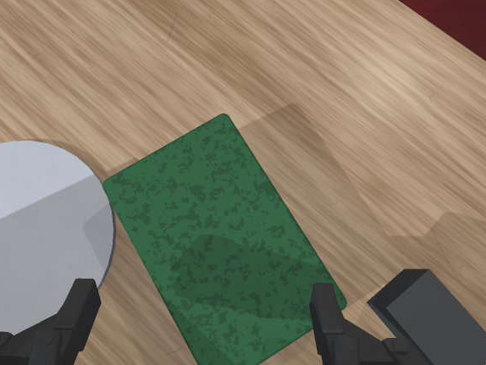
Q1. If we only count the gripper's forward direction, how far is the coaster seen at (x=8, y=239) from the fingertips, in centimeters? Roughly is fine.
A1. Approximately 5 cm.

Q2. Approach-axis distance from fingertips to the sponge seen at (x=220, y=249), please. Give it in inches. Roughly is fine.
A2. Approximately 1 in.

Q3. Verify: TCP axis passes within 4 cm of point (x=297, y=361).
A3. No.

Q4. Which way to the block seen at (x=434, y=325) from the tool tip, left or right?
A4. Right.

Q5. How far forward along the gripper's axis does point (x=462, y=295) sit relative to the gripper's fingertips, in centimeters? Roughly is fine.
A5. Approximately 3 cm.

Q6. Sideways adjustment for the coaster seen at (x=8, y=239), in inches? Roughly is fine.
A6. 4 in left.

